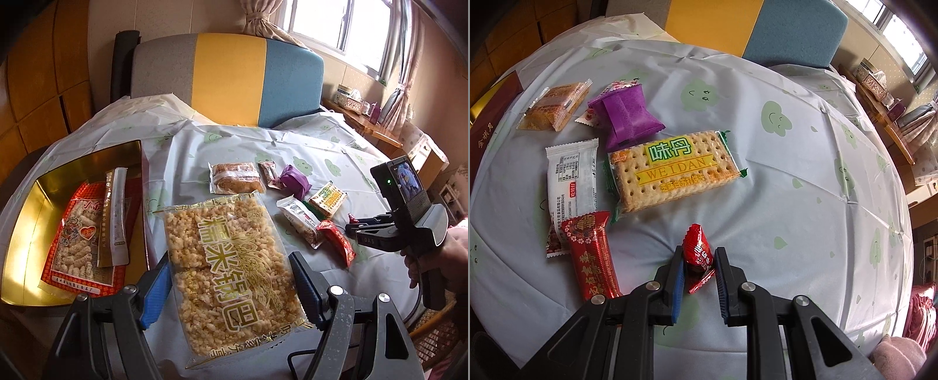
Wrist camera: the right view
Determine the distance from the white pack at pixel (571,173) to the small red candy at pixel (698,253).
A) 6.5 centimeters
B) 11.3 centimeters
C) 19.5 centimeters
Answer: B
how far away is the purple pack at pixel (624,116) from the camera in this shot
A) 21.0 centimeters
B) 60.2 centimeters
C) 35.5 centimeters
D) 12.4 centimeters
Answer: D
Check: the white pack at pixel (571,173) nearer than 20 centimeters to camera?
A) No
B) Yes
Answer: B
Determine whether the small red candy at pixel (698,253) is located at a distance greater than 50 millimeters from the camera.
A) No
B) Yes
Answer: B
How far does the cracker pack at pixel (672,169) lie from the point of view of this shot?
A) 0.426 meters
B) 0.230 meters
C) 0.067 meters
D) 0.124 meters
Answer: D
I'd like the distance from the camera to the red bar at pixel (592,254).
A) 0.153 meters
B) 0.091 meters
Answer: B
